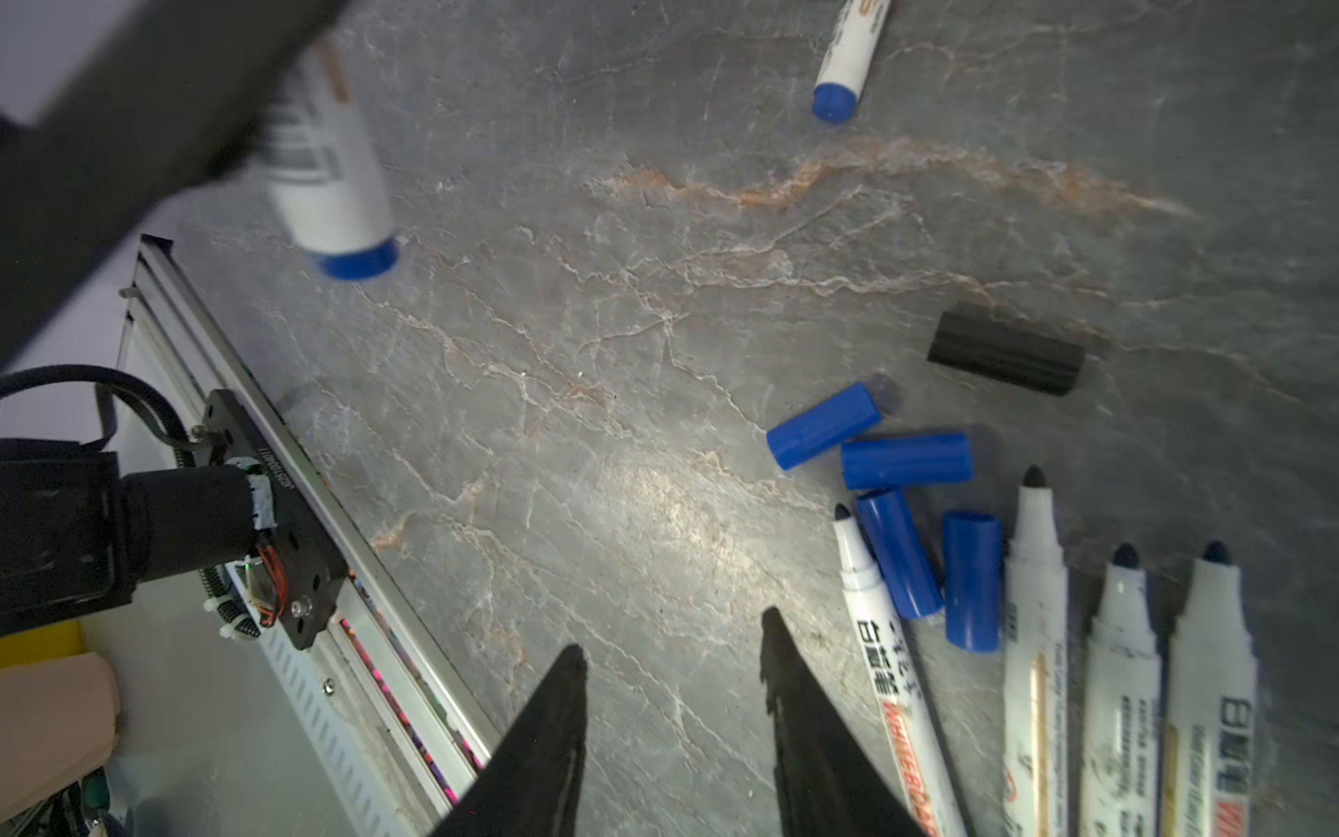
> Printing this photo line by line beginning at the top, would the blue pen cap @ (969, 530) start printing later than the blue plastic cap @ (834, 100)?
Yes.
> If a horizontal line sweeps up the photo from its bottom edge, which would it touch first, the blue pen cap @ (969, 530) or the blue plastic cap @ (834, 100)?
The blue pen cap.
